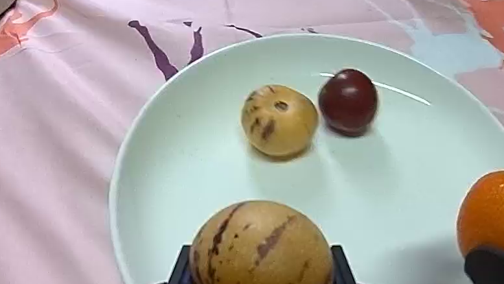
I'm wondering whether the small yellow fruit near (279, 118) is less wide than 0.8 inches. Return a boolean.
false
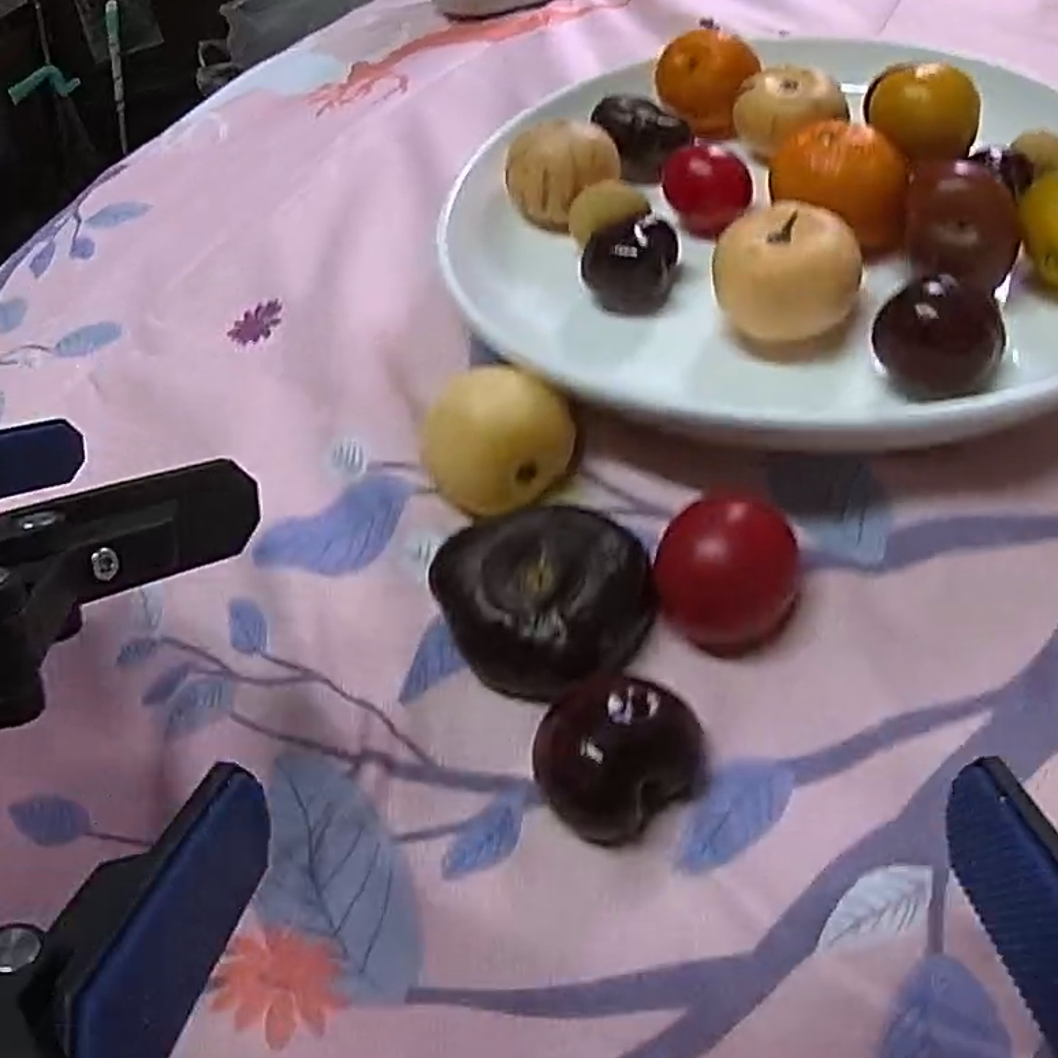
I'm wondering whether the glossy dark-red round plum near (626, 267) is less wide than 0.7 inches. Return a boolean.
false
